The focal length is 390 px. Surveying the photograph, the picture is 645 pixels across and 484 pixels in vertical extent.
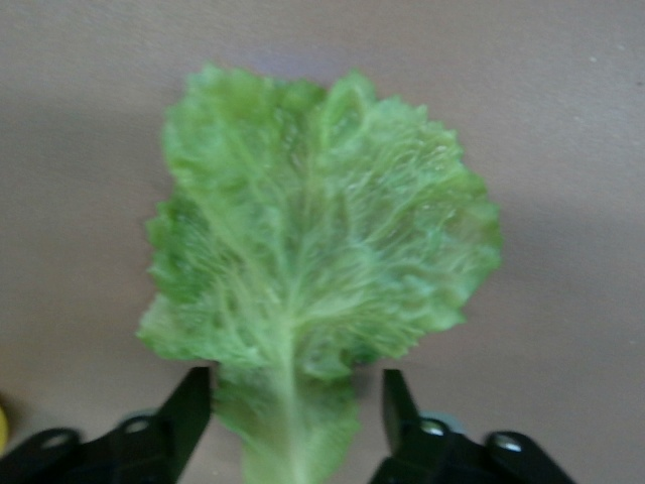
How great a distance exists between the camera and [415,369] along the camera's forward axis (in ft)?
0.514

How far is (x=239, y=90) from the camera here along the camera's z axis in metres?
0.118

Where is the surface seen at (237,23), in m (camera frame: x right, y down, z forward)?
(-0.028, -0.069, 0.122)

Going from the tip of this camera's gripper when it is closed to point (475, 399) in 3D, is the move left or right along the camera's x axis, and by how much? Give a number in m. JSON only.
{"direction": "right", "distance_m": 0.073}

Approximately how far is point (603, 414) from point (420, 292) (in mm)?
108

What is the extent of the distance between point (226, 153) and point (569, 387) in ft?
0.532

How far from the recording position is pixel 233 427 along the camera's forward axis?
146 mm

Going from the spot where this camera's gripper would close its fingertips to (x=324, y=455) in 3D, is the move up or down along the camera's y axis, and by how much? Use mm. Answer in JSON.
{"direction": "down", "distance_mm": 21}

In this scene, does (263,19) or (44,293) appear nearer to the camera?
(263,19)

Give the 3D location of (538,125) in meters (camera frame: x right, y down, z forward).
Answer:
(0.072, -0.040, 0.131)

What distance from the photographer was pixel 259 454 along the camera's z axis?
0.145m

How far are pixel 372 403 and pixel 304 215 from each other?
0.088m

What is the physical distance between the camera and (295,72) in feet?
0.414

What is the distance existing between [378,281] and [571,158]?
80 millimetres

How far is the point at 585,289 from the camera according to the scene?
0.147 meters

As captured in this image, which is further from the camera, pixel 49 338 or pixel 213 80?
pixel 49 338

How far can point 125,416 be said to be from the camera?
0.165 metres

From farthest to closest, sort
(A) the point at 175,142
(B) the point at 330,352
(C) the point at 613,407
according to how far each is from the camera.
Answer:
1. (C) the point at 613,407
2. (B) the point at 330,352
3. (A) the point at 175,142

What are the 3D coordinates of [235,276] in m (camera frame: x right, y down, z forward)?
(-0.030, 0.011, 0.130)

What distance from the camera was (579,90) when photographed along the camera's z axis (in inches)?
5.02

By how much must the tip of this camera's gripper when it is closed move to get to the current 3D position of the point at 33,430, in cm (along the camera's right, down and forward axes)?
(-11.5, 2.1, 0.3)

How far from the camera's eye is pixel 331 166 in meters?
0.122

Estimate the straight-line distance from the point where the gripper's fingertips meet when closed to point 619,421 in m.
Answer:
0.136

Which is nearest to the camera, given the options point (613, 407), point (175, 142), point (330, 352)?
point (175, 142)

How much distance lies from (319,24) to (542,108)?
78mm

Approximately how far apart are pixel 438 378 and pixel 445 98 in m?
0.107
